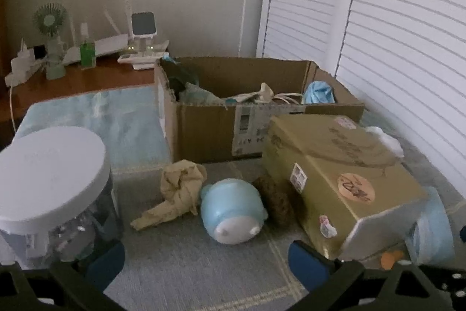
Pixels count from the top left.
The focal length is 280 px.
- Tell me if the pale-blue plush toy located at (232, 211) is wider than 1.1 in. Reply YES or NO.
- YES
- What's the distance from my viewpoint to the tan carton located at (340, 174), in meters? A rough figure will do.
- Close to 0.18 m.
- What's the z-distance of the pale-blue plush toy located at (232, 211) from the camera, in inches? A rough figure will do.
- 7 in, roughly.
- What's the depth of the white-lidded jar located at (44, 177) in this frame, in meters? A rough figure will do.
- It's roughly 0.15 m from the lens.
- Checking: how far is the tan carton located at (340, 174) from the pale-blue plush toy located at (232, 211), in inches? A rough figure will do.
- Estimated: 3 in.
